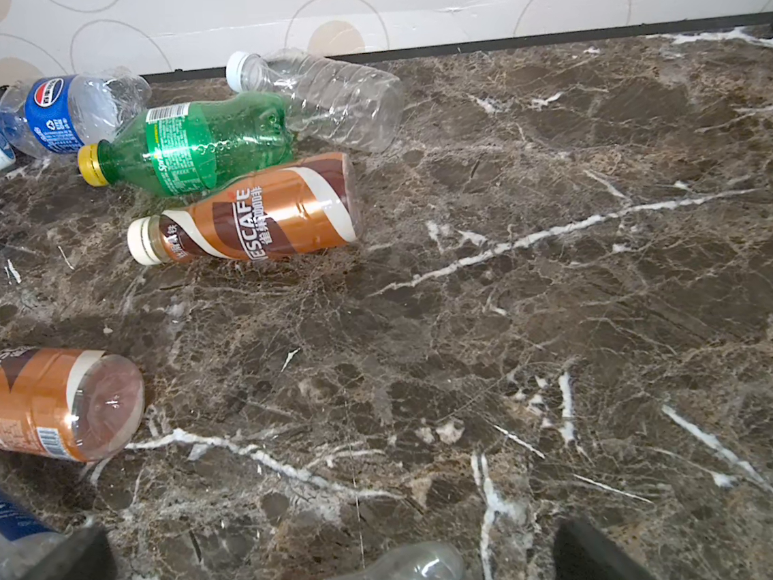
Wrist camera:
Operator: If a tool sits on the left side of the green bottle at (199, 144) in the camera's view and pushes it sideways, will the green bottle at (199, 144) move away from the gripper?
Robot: no
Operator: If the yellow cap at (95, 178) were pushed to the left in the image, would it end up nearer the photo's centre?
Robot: no
